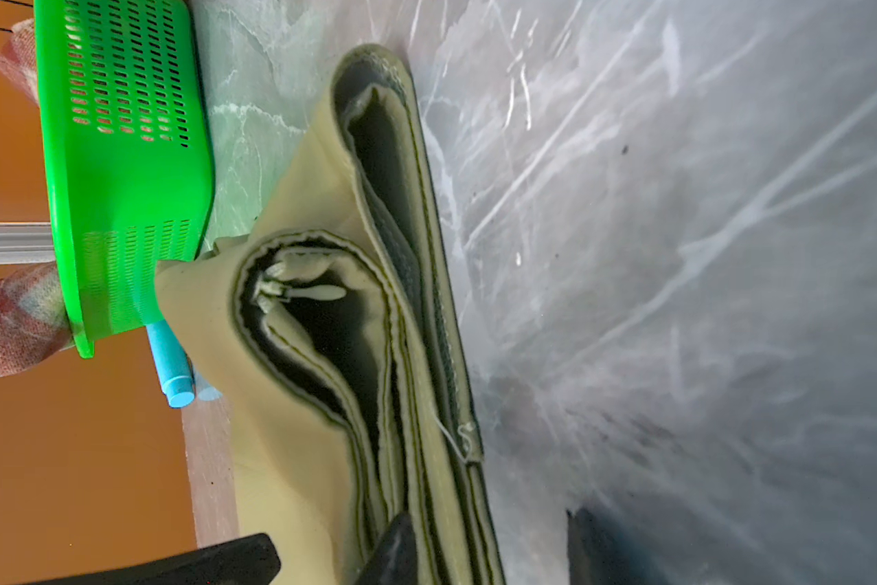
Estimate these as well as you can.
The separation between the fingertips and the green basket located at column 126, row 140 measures 0.373 meters.
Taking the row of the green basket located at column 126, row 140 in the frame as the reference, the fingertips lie below it.
